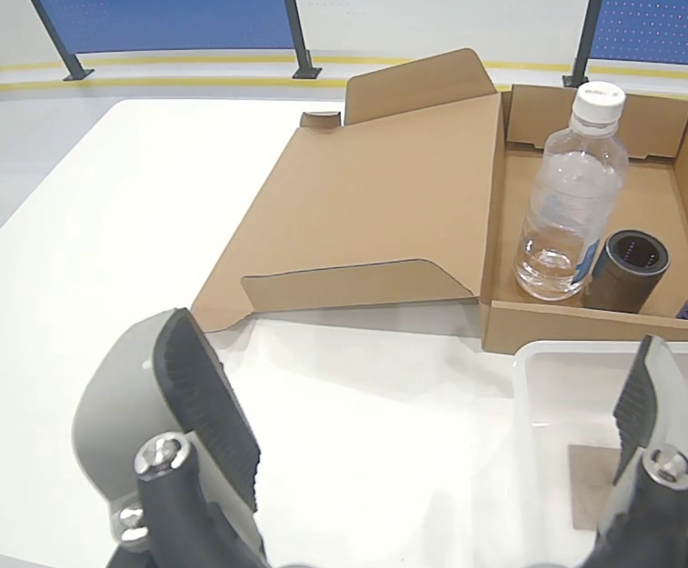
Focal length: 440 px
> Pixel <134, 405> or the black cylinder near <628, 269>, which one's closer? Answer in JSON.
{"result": "pixel <134, 405>"}
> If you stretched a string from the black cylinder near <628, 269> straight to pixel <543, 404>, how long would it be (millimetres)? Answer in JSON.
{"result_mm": 122}
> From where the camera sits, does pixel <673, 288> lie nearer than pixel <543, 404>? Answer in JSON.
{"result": false}
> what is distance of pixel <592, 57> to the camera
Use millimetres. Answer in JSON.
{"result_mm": 2112}
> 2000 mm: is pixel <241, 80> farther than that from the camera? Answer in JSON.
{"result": true}
